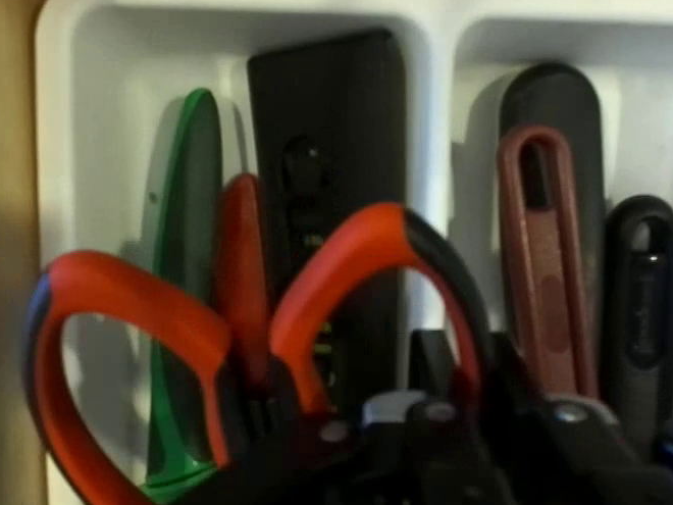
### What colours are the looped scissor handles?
Orange-red and black

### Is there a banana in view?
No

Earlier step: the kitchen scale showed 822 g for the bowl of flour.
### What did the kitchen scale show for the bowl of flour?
822 g

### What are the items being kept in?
A white divided tray

### How far away from the viewer does the green knife seen at 183,236 sit? No need to be exact.
About 218 mm.

### Where along the depth axis is point 465,67, counting from the camera? No need to be exact.
About 216 mm.

